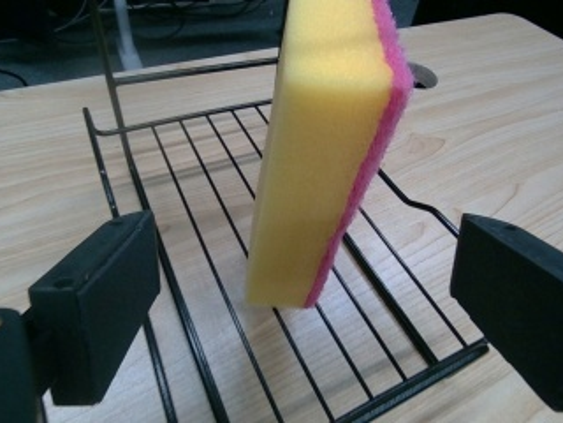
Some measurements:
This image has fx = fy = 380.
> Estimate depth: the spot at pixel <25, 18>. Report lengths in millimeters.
1246 millimeters.
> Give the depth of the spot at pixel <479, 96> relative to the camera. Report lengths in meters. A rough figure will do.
0.37 meters.
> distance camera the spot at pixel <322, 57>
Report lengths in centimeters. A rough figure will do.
9 centimeters.
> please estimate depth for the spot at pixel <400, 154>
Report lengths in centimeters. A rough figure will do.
30 centimeters.
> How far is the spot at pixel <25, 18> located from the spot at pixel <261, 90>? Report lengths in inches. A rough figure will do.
54 inches.
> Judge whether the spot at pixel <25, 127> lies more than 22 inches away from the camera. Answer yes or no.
No.
